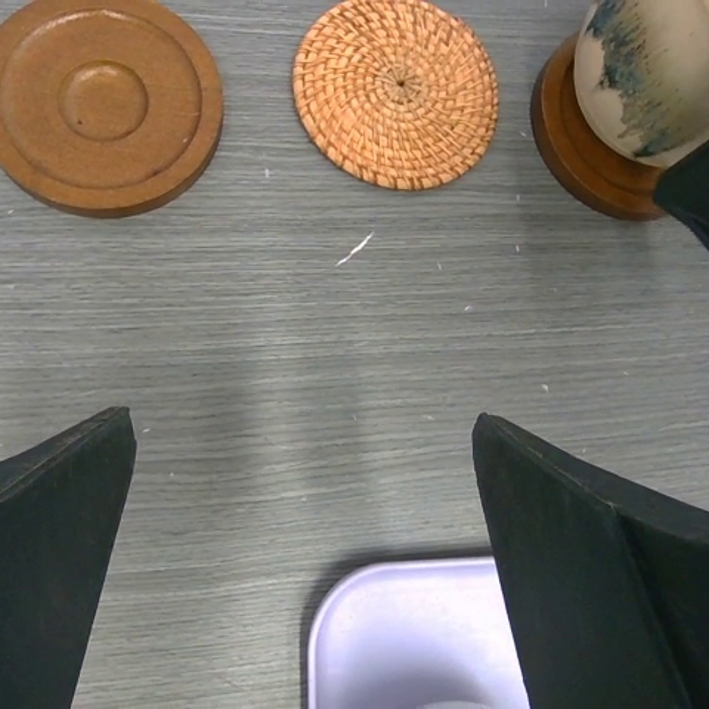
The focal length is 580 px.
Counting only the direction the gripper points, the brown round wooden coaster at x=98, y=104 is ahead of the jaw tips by 176 millimeters.
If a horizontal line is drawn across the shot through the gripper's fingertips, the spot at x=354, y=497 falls below it.
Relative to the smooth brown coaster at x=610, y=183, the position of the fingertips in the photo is lower.
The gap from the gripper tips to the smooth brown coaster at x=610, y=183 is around 234 millimeters.
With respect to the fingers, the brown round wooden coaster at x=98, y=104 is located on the left.
